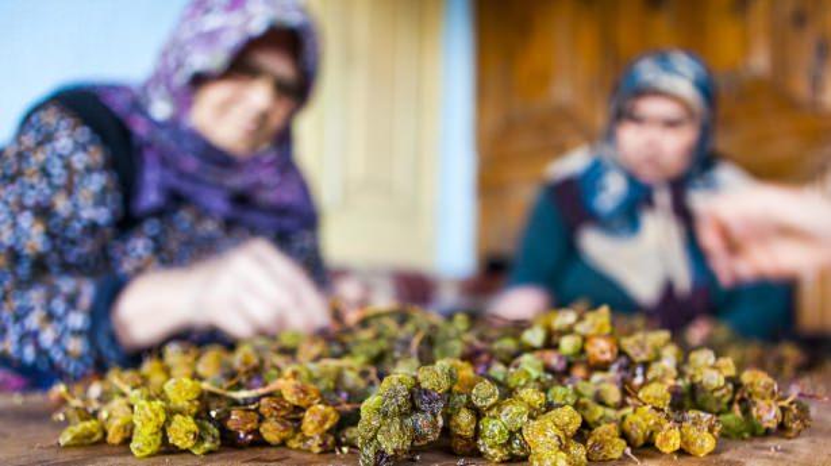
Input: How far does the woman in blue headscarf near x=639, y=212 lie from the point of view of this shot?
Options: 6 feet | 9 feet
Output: 6 feet
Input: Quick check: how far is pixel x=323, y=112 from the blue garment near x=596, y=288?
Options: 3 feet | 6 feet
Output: 3 feet
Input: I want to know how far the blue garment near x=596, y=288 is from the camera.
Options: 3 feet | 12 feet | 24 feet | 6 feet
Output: 6 feet
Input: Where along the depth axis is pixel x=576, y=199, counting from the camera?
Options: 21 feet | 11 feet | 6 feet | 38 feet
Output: 6 feet
